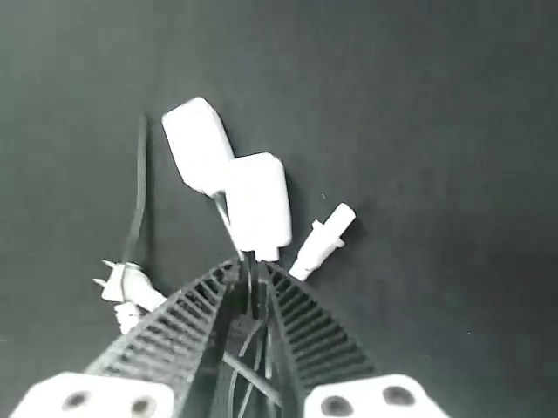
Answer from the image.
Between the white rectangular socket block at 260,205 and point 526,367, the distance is 15.0 centimeters.
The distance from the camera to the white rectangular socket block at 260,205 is 21.9 centimeters.
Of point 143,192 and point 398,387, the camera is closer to point 398,387.
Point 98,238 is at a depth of 26.8 centimeters.
